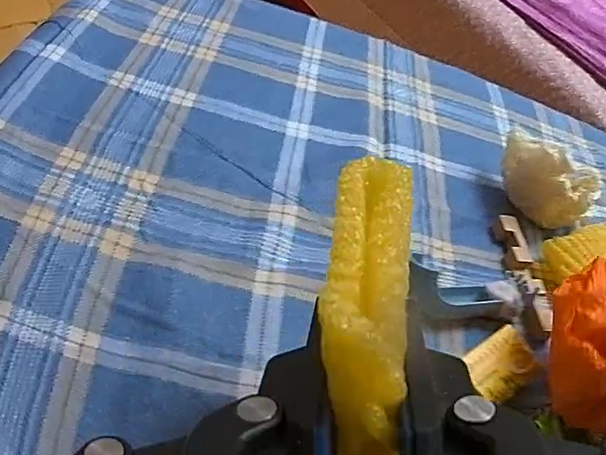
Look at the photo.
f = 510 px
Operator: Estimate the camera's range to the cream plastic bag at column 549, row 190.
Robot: 0.285 m
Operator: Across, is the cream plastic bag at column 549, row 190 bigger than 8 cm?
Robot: no
